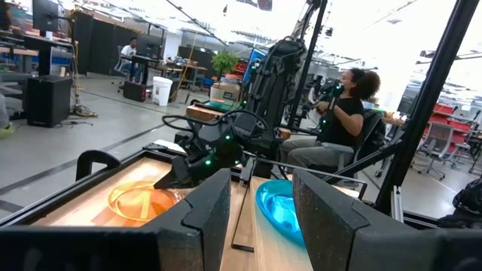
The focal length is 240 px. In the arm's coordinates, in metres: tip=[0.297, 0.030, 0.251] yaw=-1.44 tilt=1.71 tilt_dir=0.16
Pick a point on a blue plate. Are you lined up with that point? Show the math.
Blue plate: pixel (275, 202)
Where the gripper would land if lowered straight down: below the image
Offset right in the image ≈ 0.059 m
Offset up in the image ≈ 0.210 m
Image right, in the arm's axes = (cos(yaw), sin(yaw)) = (cos(-1.44), sin(-1.44)) = (0.130, -0.991)
Image up, in the arm's axes = (-sin(yaw), cos(yaw)) = (0.991, 0.130)
Move = offset right × image right + offset up × image up = 0.059 × (0.130, -0.991) + 0.210 × (0.991, 0.130) = (0.216, -0.031) m
Target = tip + move = (0.297, 0.030) + (0.216, -0.031) = (0.513, -0.001) m
Distance to move = √(0.216² + (-0.031)²) = 0.218 m
Lined up (within 0.02 m)? 0.218 ≥ 0.02, so no
